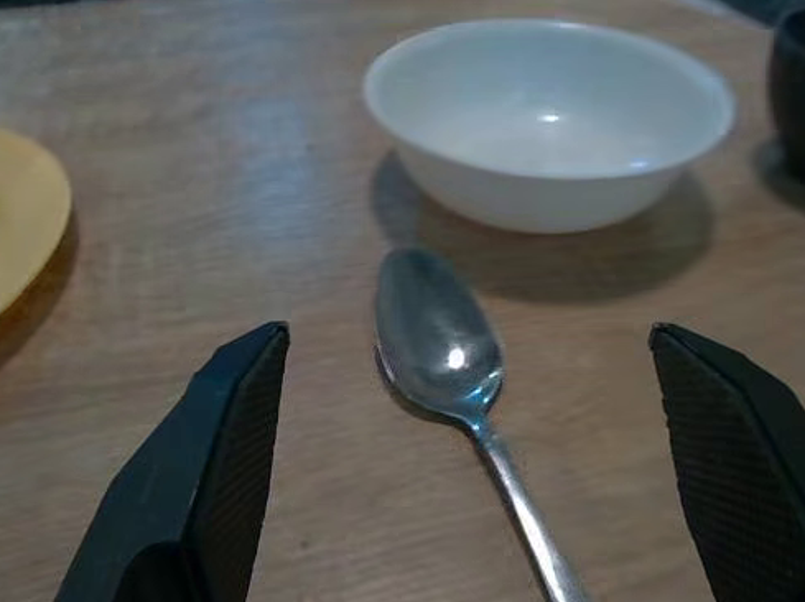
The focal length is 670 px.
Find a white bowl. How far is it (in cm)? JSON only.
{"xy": [549, 119], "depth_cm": 31.6}
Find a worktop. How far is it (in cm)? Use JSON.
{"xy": [201, 68], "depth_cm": 39.4}
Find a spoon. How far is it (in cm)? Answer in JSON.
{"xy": [446, 351], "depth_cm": 20.0}
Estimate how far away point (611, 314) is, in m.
0.22
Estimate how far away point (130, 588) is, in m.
0.06
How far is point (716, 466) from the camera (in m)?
0.08
